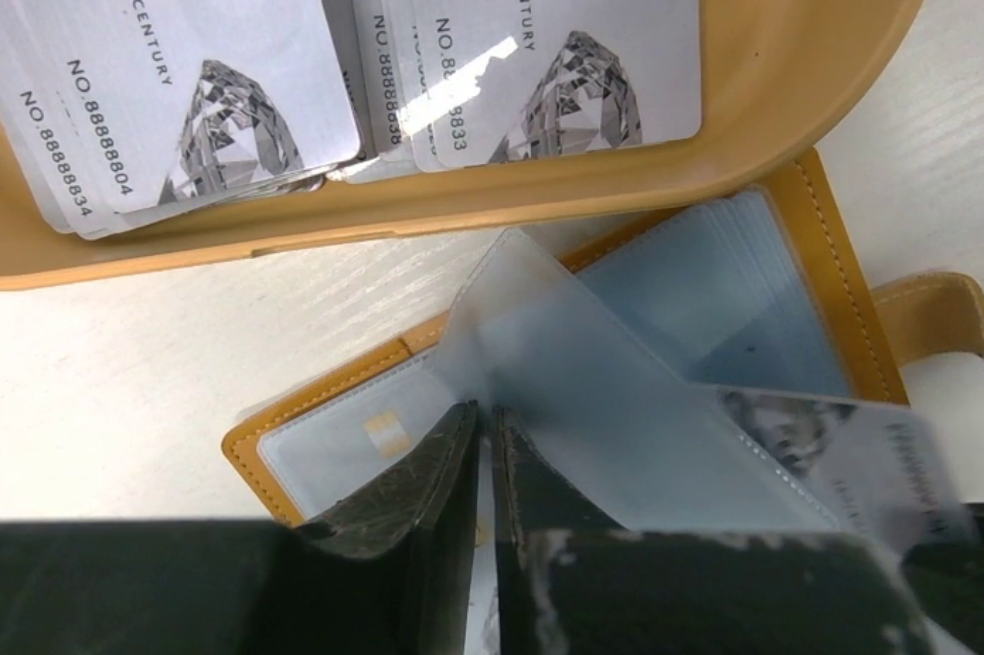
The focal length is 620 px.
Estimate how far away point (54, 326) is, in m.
0.160
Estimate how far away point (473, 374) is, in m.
0.149
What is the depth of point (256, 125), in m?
0.116
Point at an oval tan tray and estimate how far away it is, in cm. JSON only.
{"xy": [796, 53], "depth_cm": 11.6}
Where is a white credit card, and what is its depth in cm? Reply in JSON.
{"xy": [562, 78], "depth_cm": 12.3}
